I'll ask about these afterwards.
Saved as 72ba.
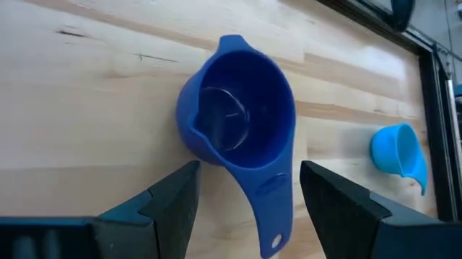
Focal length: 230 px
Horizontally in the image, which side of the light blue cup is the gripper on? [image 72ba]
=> left
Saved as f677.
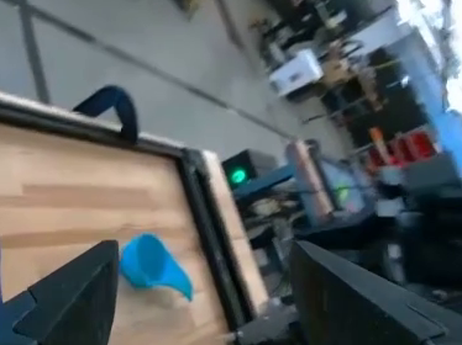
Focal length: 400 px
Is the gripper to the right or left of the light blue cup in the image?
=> right
